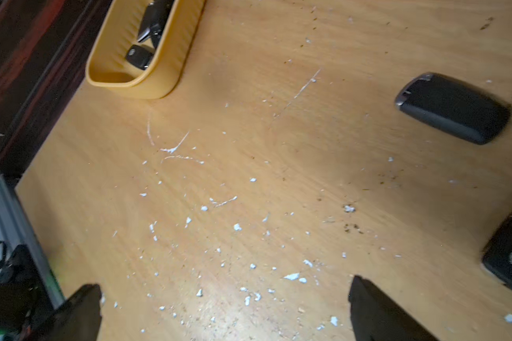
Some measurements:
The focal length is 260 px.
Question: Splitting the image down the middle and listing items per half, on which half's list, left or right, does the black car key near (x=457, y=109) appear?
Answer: right

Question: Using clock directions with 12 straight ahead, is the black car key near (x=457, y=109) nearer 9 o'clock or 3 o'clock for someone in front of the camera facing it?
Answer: 9 o'clock

